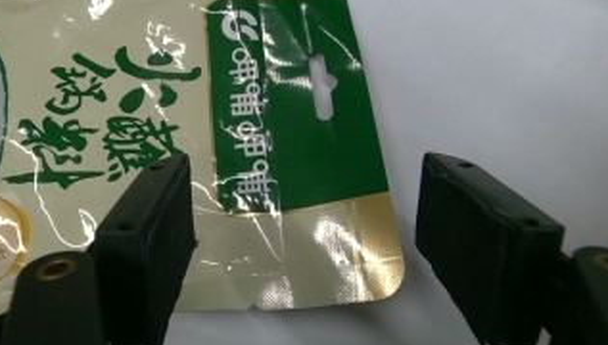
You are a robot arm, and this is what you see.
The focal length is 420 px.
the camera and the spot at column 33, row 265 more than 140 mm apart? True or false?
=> false
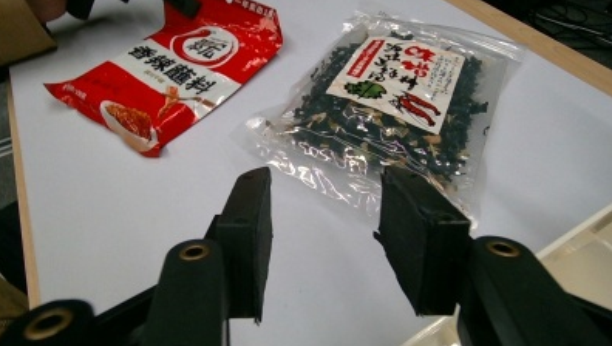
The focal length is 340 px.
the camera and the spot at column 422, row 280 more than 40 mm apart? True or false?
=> true
